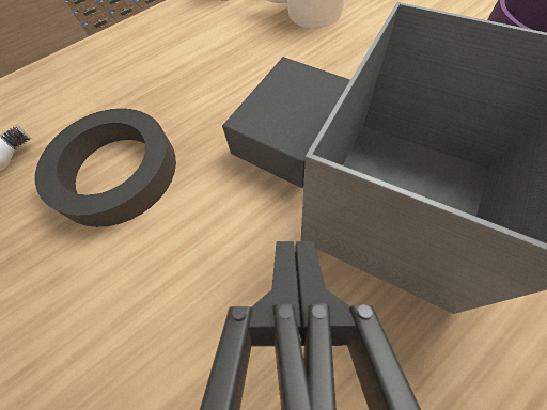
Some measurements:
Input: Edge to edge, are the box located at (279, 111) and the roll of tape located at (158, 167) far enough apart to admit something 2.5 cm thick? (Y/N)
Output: Y.
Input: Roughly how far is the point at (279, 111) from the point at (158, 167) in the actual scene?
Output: 11.0 cm.
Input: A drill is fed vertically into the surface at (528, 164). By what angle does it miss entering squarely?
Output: 90°.
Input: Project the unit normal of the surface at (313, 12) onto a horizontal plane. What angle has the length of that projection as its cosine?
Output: 5°.
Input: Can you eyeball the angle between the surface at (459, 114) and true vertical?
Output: 0°.
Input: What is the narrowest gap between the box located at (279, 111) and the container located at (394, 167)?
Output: 1.4 cm.
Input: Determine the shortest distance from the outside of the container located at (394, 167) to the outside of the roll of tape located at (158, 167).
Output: 12.7 cm.
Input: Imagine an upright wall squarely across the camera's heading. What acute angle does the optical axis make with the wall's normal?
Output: 62°.
